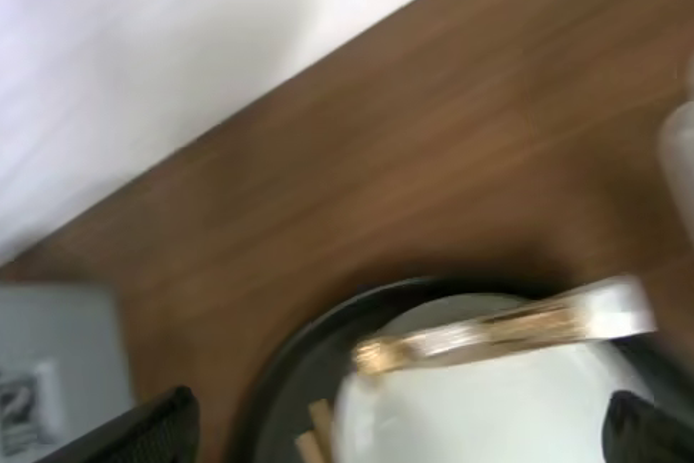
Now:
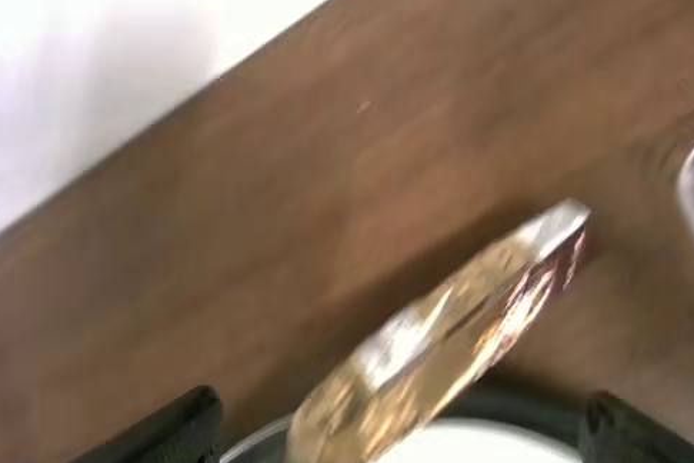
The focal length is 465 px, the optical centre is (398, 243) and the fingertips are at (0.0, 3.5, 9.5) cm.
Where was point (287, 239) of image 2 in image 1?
[371, 172]
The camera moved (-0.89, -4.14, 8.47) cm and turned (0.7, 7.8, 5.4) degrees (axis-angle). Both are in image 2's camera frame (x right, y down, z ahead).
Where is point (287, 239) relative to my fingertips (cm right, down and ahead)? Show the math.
In image 1: (371, 172)
Lens distortion: small
Corrected for the turn = (371, 172) rotated by (-0.7, -7.8, -5.4) degrees = (300, 182)
Shift in y = 182 - 239 = -57 px
Pixels from centre = 182 - 243 = -61 px
Depth = (focal length · move down - pixels from centre · move ahead) / shift = (465 · (-4.14) - (-61) · 8.47) / (-57) = (-1925.1 - (-516.67)) / (-57) = -1408.43 / (-57) = 24.7 cm
Right of the camera = (x - centre x) · depth / focal length = (287 - 398) · 24.7 / 465 = -5.9 cm
Down from the camera = (y - centre y) · depth / focal length = (239 - 243) · 24.7 / 465 = -0.2 cm
Offset = (right, down, depth) - fingertips = (-5.9, -0.2, 24.7) - (0.0, 3.5, 9.5) = (-5.9, -3.7, 15.2) cm
Would closing now pinch that exact spot? no
